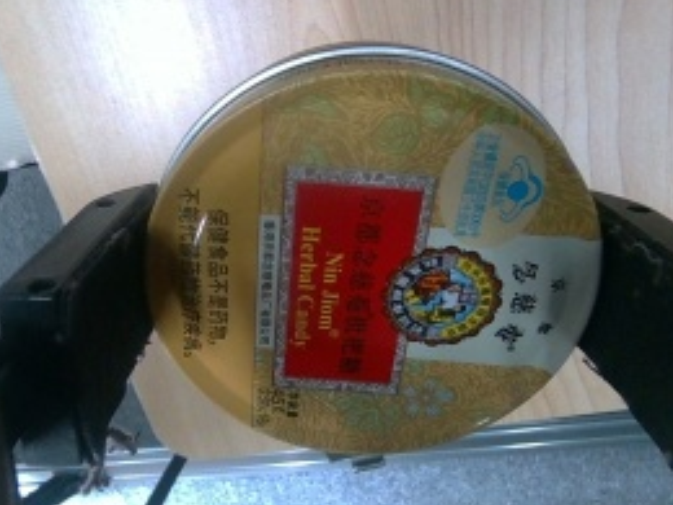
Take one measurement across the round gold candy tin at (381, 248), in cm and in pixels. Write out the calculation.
Actual span ~ 6.6 cm
Opposite edges: (151, 248), (599, 248)
Apparent span = 599 - 151 = 448 px
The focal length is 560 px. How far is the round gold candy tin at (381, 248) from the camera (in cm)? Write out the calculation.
Depth = focal length * actual span / apparent span = 560 * 6.6 / 448 = 8.2 cm
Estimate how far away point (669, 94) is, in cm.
21.8
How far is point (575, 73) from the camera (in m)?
0.216
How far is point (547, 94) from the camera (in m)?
0.220
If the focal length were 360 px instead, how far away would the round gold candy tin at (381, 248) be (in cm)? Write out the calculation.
Depth = focal length * actual span / apparent span = 360 * 6.6 / 448 = 5.3 cm
